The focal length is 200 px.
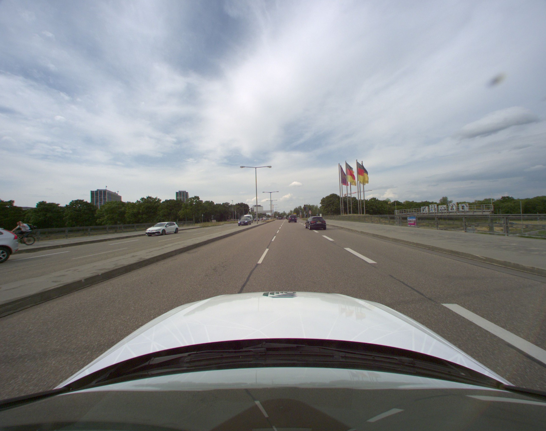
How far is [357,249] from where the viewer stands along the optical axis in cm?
883

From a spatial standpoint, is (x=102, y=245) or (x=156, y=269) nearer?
(x=156, y=269)

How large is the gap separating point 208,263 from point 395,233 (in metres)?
12.1

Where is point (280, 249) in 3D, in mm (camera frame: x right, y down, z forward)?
(174, 1544, 9007)

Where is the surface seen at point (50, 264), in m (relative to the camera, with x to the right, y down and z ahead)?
(-8.48, 1.87, 7.66)

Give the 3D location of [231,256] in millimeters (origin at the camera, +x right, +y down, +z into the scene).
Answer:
(-1698, 1559, 7666)

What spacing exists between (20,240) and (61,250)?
3.21 m

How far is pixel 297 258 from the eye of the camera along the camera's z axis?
7.06 meters

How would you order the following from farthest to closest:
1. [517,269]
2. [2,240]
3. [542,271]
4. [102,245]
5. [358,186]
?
[358,186] → [102,245] → [2,240] → [517,269] → [542,271]

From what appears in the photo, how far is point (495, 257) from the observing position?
599 centimetres

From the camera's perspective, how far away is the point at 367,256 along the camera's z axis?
285 inches

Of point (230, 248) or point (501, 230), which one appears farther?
point (501, 230)

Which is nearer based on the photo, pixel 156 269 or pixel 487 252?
pixel 156 269

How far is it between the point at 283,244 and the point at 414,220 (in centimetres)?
1270

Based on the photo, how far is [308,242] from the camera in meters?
11.1

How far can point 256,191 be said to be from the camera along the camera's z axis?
36591 mm

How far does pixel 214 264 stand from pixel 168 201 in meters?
81.3

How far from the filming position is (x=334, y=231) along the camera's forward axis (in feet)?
62.2

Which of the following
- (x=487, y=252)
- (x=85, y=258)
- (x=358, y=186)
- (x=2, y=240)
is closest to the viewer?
(x=487, y=252)

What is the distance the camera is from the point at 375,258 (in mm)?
6868

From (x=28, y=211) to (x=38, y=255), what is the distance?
10122cm

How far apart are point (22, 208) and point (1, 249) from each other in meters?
106

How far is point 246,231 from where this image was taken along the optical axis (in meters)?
20.4
